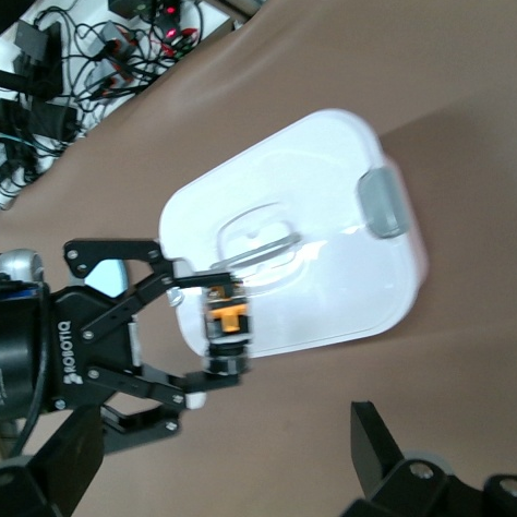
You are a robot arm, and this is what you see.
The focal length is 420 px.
Q1. fingertips—the switch near (226,321) distance? Give it in cm. No need to be exact. Say it as you would aloud.
A1. twelve centimetres

